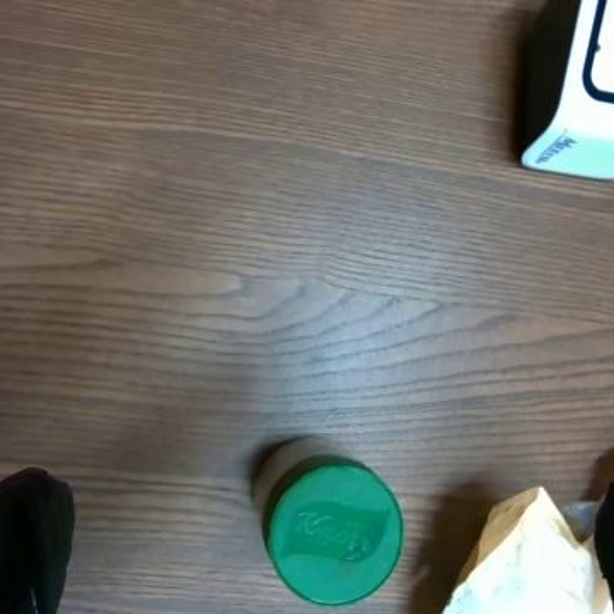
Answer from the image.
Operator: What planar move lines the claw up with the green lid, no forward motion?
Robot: right by 4 millimetres and down by 131 millimetres
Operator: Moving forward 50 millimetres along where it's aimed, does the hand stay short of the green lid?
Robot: yes
